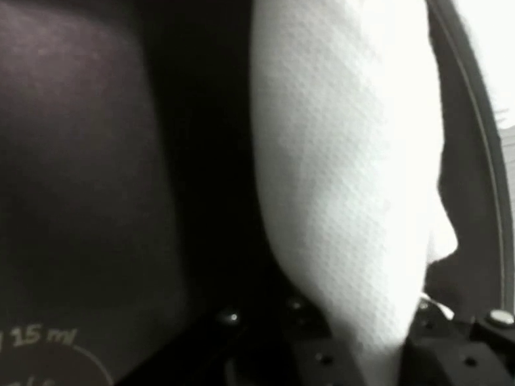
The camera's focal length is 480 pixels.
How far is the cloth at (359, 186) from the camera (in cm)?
12.5
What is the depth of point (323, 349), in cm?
10.1
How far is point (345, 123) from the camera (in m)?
0.116
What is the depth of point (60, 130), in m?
0.131
